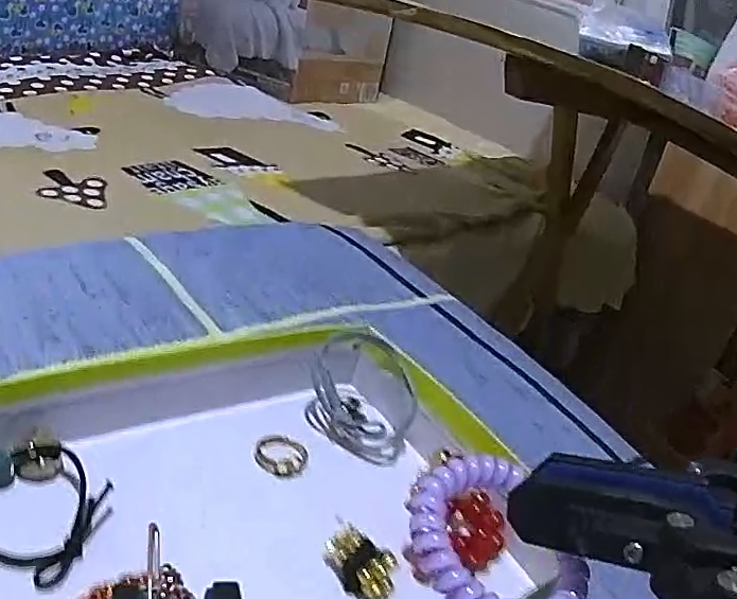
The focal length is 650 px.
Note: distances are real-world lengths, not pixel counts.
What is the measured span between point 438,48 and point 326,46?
28.0 cm

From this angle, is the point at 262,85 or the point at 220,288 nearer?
the point at 220,288

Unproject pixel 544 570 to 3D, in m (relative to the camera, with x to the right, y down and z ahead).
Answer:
(0.075, 0.101, 0.238)

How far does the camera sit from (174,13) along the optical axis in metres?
1.421

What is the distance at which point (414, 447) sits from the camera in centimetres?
29.4

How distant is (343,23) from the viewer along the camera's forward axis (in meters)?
1.296

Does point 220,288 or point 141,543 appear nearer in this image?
point 141,543

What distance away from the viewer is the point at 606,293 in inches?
45.70

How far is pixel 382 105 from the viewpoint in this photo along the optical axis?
1.431 meters

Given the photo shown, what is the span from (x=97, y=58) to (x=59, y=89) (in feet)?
0.879

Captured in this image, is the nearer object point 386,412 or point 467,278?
point 386,412

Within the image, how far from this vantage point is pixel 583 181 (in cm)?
89.1

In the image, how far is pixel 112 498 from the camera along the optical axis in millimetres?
212

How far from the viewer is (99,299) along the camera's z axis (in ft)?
1.074

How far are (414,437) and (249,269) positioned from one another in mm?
164

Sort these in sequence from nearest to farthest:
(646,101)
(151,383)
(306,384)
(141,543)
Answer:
(141,543) < (151,383) < (306,384) < (646,101)

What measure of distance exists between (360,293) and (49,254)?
19.3 centimetres

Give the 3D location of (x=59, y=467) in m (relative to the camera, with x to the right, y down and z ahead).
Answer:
(-0.112, 0.060, 0.214)

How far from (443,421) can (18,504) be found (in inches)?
7.01

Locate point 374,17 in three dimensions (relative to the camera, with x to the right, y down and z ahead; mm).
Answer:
(51, -623, 1359)

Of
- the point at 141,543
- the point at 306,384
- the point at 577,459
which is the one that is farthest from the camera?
the point at 306,384

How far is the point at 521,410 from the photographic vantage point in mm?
350

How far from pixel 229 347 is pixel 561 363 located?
101.0 cm
